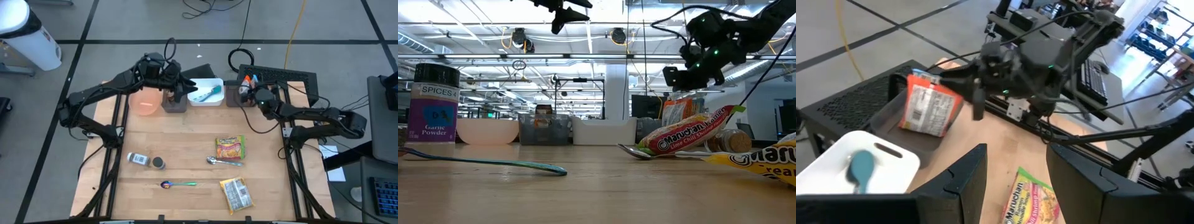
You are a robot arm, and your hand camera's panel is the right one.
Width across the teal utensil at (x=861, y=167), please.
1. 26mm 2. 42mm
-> 2. 42mm
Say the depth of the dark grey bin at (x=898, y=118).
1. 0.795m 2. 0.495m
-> 2. 0.495m
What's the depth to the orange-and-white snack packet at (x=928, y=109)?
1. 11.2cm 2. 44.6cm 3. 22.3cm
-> 2. 44.6cm
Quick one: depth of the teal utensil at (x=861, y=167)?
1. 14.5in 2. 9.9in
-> 1. 14.5in
